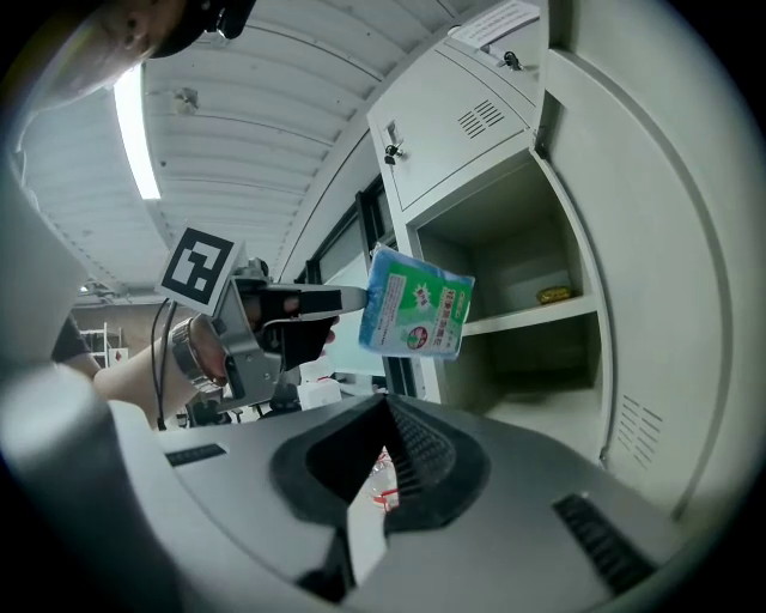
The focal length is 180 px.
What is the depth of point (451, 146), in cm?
24.3
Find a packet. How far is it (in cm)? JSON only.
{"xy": [415, 301], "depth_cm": 20.5}
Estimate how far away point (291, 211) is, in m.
2.103
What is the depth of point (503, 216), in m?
0.376
